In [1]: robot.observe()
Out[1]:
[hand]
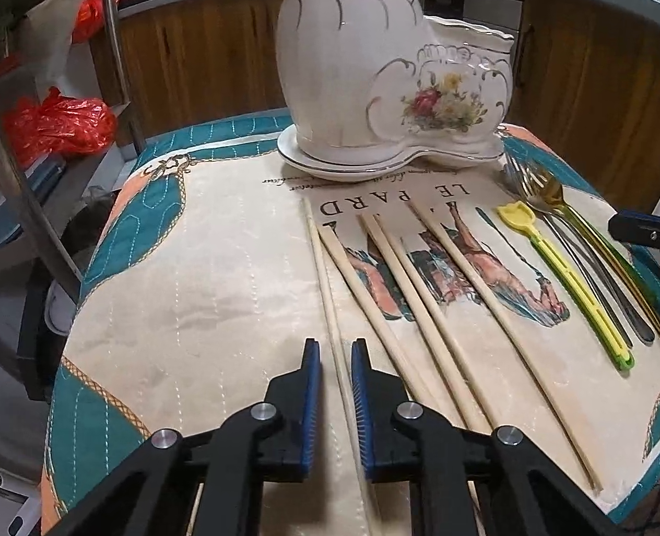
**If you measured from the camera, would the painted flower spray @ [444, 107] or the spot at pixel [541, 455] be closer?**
spot at pixel [541, 455]

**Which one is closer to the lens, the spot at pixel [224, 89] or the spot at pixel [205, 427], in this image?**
spot at pixel [205, 427]

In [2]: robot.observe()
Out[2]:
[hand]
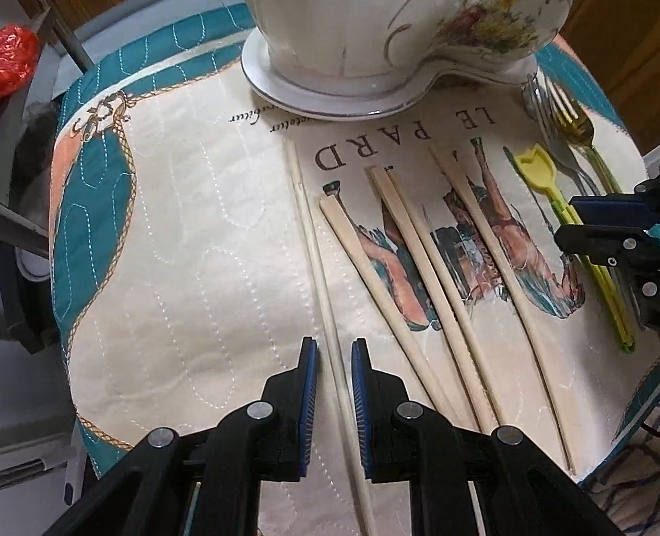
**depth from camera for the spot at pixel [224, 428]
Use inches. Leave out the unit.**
2.5

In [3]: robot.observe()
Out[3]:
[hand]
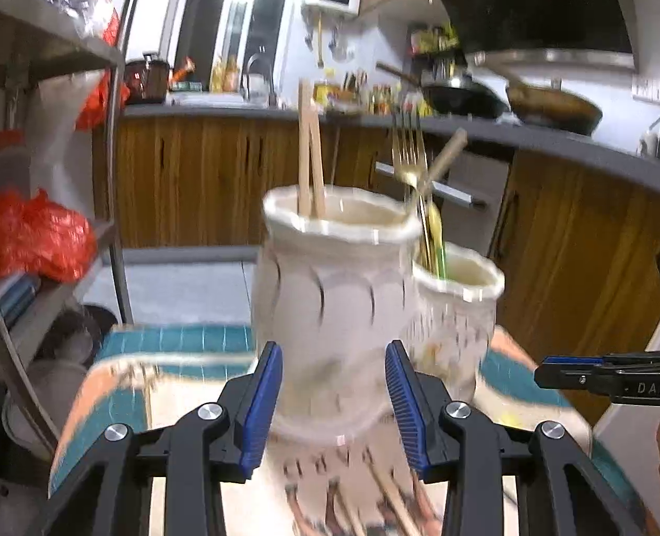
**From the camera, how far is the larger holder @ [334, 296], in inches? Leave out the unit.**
5.6

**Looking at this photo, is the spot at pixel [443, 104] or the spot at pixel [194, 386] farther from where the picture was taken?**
spot at pixel [443, 104]

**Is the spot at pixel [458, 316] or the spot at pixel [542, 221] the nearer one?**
spot at pixel [458, 316]

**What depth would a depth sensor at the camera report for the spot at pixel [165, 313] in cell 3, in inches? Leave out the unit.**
44.5

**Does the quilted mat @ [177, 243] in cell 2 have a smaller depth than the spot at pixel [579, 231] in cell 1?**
Yep.

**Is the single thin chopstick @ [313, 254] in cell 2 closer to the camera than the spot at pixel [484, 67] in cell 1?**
Yep.

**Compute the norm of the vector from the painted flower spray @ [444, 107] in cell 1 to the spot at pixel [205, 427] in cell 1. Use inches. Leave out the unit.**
8.6

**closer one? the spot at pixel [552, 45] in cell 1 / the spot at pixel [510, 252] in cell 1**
spot at pixel [510, 252] in cell 1

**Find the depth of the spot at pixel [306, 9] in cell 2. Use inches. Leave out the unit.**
3.1

